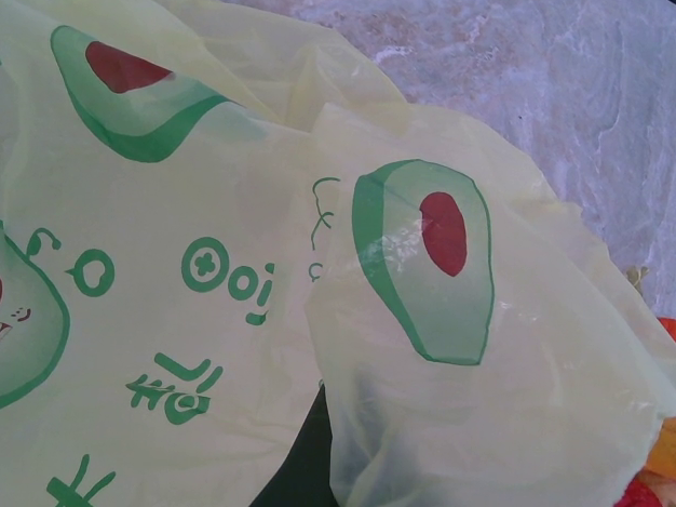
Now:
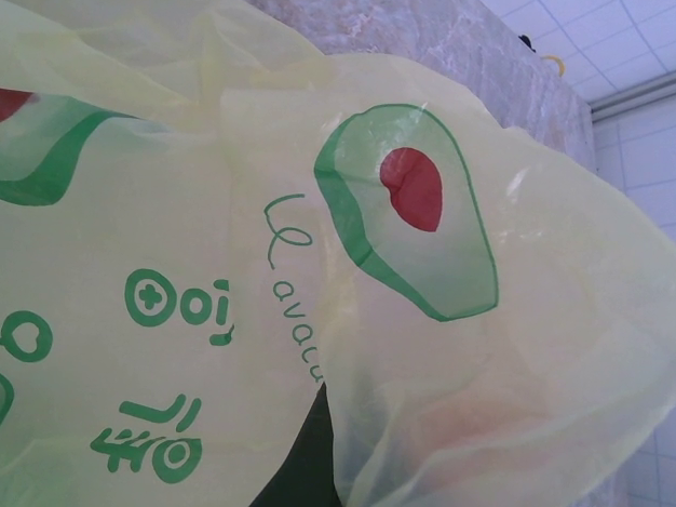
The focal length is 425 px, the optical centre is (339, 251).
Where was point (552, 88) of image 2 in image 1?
out of view
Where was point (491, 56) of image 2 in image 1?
[633, 29]
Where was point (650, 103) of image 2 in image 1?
out of view
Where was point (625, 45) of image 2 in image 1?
out of view
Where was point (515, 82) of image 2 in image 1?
[666, 53]
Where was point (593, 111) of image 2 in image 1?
out of view
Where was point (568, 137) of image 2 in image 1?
out of view
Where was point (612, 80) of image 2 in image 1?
out of view
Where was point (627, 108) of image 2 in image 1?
out of view
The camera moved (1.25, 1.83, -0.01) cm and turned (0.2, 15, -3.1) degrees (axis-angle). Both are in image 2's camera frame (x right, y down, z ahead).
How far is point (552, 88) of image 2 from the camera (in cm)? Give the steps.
In image 1: out of view, so can't triangulate
Depth by eye ≈ 62.6 cm
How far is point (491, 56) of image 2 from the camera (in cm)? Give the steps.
In image 1: (633, 29)
Lens distortion: small
Without the rotation = (633, 29) rotated by (-0.2, -15, 3.1) degrees = (500, 71)
Parallax in y = 71 − 56 = 15 px
Pixels from centre = 71 − 251 = -180 px
Depth = (focal length × move down − pixels from centre × move ahead) ÷ parallax = (425 × 1.83 − (-180) × (-0.01)) ÷ 15 = (777.75 − 1.8) ÷ 15 = 775.95 ÷ 15 = 51.7 cm
